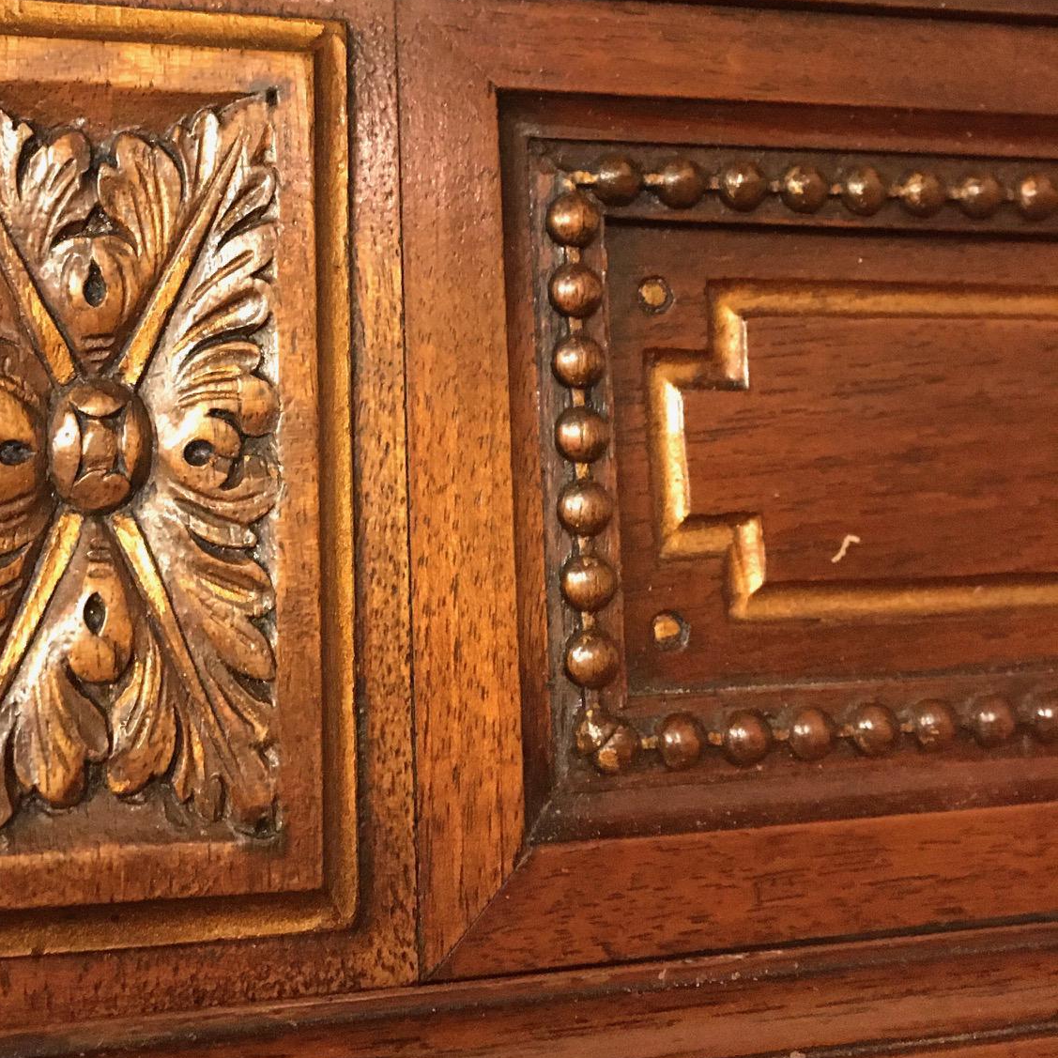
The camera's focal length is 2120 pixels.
Guess how far the rectangular carved panel @ 80,482 is from the lens. (Unit: centimeters) Just the number.
=> 28.5
